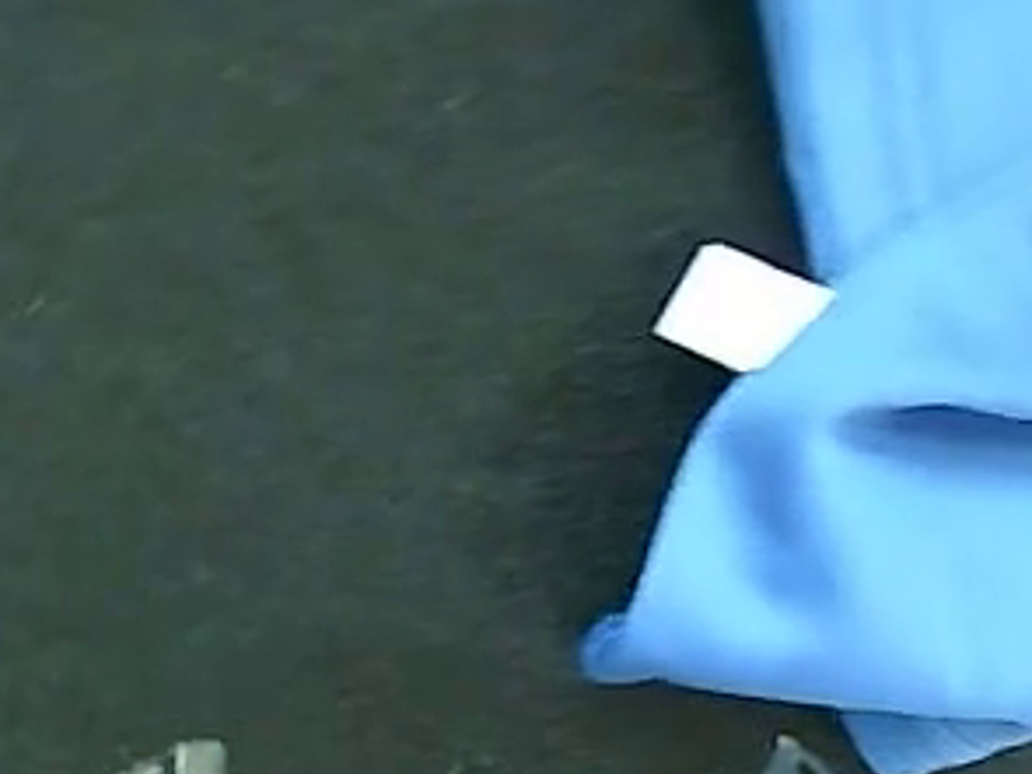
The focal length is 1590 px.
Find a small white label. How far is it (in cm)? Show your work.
Location: (711, 302)
Edge pixels: (675, 284), (793, 336)
Span in the image = sqrt((793 - 675)^2 + (336 - 284)^2) = 129 px
Real span: about 1.9 cm
Depth = focal length * real span / span in the image = 1590 * 1.9 / 129 = 23.4 cm
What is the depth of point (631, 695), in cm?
26.3
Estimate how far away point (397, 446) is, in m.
0.245
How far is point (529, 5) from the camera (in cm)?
21.9
